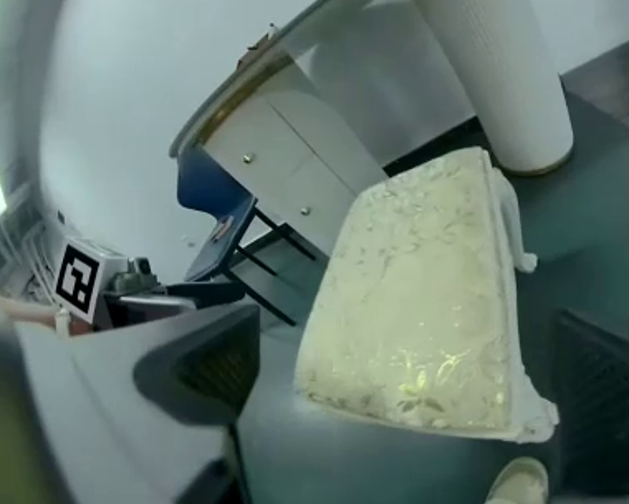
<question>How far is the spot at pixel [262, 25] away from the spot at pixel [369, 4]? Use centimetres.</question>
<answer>45.9cm</answer>
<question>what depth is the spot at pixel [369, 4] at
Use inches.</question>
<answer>24.9in</answer>
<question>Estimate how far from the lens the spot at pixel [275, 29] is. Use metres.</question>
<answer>0.675m</answer>
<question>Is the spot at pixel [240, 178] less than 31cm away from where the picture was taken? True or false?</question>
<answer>false</answer>
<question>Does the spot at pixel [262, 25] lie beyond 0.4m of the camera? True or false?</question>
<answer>true</answer>
